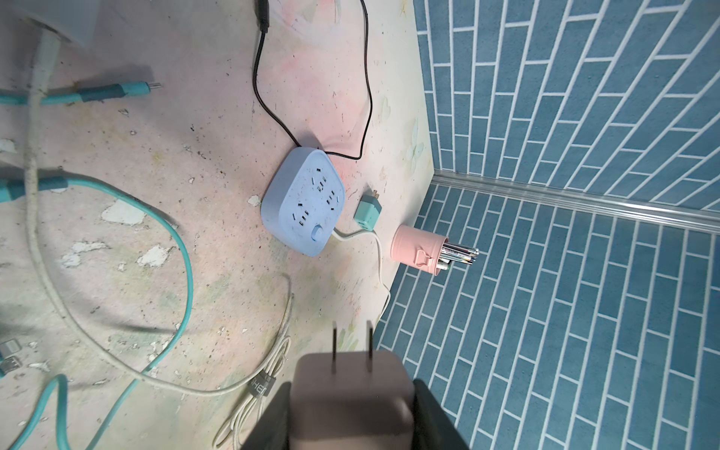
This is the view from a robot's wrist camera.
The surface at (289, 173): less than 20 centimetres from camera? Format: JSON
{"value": false}
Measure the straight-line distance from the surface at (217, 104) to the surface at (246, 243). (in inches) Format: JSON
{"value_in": 4.6}
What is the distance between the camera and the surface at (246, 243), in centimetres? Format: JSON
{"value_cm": 25.4}
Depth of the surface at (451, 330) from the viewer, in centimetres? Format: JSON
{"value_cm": 68.8}
